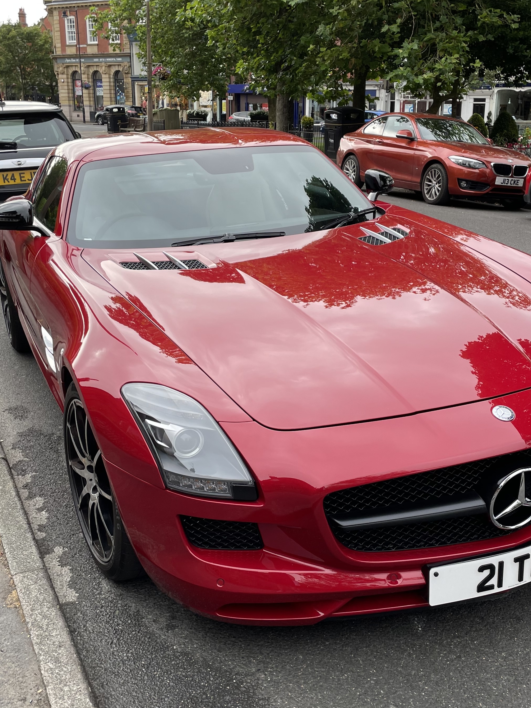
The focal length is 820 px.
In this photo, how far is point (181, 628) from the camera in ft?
8.71

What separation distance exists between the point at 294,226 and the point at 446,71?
14.8m

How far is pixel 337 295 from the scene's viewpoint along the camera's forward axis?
296 cm

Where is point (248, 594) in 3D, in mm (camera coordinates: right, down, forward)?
(-47, 659, 2221)

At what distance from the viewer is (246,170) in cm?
405

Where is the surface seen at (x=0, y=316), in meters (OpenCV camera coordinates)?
(-2.18, -0.30, 6.87)

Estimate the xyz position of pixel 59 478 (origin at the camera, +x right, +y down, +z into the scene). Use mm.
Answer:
(-958, 583, 3847)

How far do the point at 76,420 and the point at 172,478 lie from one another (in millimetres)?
890

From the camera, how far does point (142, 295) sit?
3041mm

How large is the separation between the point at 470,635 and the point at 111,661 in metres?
1.13

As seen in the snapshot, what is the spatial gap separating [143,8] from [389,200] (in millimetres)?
28456

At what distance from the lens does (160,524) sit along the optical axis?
2352mm

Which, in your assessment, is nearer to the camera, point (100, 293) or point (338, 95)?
point (100, 293)

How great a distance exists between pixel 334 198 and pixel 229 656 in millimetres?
2391

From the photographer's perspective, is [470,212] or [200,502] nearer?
[200,502]

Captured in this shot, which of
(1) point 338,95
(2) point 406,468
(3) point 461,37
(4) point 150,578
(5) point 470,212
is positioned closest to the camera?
(2) point 406,468

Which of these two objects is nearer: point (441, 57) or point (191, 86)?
point (441, 57)

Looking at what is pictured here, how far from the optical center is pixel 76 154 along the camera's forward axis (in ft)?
14.1

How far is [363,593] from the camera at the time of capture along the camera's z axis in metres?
2.19

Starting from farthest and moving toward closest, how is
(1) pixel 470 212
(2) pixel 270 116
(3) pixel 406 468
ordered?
(2) pixel 270 116 → (1) pixel 470 212 → (3) pixel 406 468

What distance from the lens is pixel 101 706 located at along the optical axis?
92.0 inches

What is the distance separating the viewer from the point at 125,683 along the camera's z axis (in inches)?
95.4

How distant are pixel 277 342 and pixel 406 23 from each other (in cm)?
1778
